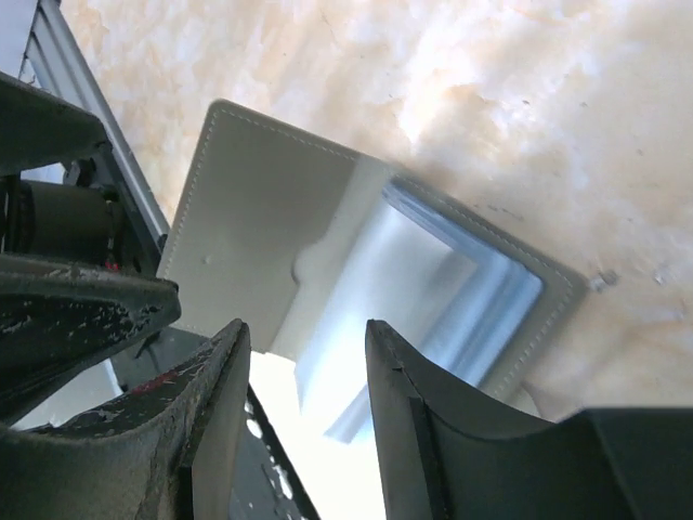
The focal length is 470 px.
Q1. At what distance from the camera does the point at (299,37) appear?
A1. 231 millimetres

Q2. At what distance from the camera does the point at (433,211) appear?
A2. 175 millimetres

Q3. At what distance from the camera does the point at (386,288) appear?
A3. 184 millimetres

Q4. At what distance from the camera does the point at (288,126) appear?
A4. 173 millimetres

Q5. At what distance from the camera does the point at (612,363) appear?
A5. 145 millimetres

Q6. At what distance from the camera does the point at (139,287) appear?
A6. 107 millimetres

